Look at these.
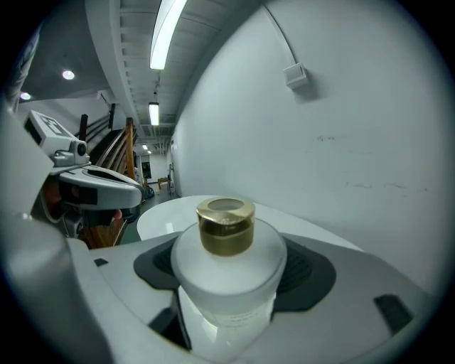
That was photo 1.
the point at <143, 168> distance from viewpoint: 396.5 centimeters
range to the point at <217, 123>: 84.2 centimeters
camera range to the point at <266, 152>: 49.9 centimeters
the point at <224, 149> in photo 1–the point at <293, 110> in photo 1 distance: 53.7 centimeters
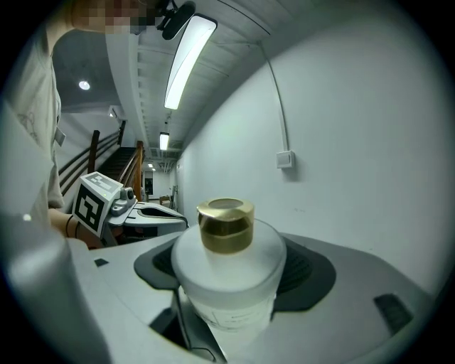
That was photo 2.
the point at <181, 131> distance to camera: 255.3 centimeters
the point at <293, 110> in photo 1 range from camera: 35.1 centimeters
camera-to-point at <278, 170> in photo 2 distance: 59.2 centimeters
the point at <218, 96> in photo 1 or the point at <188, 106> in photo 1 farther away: the point at <188, 106> in photo 1
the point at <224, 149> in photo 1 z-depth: 80.2 centimeters
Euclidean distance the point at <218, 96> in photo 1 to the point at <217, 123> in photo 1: 25.2 centimeters
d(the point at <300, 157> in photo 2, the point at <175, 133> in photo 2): 308.5 centimeters
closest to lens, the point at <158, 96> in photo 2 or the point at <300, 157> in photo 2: the point at <300, 157> in photo 2
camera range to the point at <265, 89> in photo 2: 62.5 centimeters
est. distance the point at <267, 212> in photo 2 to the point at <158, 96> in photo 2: 216.0 centimeters
